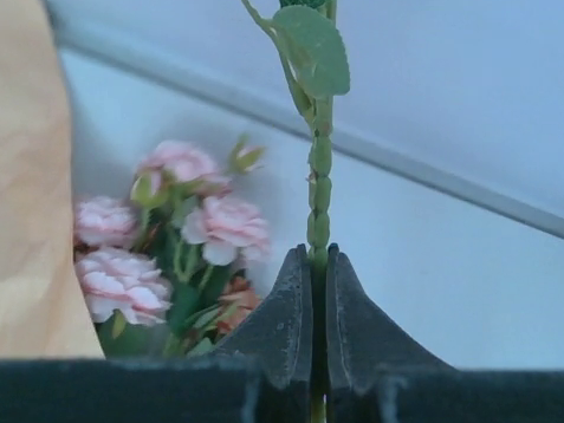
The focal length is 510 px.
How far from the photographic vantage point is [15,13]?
1.490 feet

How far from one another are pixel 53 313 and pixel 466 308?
0.369m

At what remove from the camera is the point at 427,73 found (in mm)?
418

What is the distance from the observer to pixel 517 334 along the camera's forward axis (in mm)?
505

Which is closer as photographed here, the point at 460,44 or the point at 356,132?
the point at 460,44

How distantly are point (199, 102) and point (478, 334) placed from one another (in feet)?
1.160

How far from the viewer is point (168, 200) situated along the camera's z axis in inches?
15.88

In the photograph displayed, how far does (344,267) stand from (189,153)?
315 mm

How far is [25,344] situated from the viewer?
1.260ft

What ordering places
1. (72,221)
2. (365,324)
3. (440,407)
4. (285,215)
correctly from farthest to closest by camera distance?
(285,215), (72,221), (365,324), (440,407)

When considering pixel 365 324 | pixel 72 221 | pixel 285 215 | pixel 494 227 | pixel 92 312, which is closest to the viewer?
pixel 365 324

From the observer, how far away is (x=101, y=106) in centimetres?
46.0

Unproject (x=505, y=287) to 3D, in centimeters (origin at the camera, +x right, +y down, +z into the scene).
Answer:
(23.6, 8.1, 52.0)

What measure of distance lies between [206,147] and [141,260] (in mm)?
142

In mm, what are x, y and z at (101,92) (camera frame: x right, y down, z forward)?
(-159, -106, 464)

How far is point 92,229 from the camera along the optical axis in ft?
1.321

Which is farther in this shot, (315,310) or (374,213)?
(374,213)

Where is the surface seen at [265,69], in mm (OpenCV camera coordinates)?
(-14, -132, 471)

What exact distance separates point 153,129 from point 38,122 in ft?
0.299

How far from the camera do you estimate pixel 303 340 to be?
83mm

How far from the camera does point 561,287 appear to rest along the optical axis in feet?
1.778

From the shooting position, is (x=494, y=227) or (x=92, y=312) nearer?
(x=92, y=312)

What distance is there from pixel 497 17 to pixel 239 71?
236 millimetres
